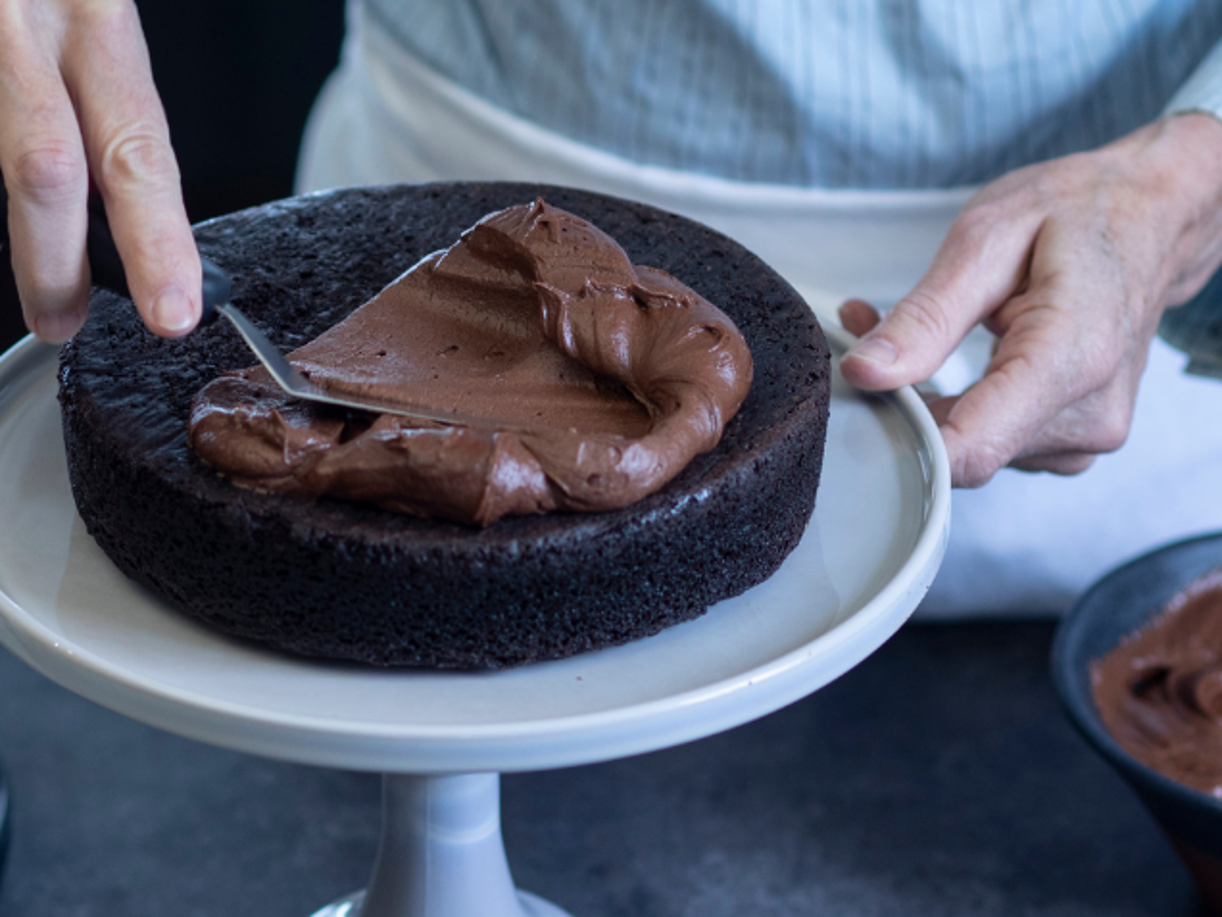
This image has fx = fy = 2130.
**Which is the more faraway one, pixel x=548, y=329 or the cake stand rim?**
Pixel x=548, y=329.

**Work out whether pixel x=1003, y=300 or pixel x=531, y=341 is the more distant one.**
Pixel x=1003, y=300.

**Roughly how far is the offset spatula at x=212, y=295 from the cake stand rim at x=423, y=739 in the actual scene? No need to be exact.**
139 millimeters.

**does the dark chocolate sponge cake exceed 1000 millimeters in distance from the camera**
No.

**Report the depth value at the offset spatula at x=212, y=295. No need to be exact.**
574 millimeters.

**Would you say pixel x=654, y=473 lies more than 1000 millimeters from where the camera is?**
No.

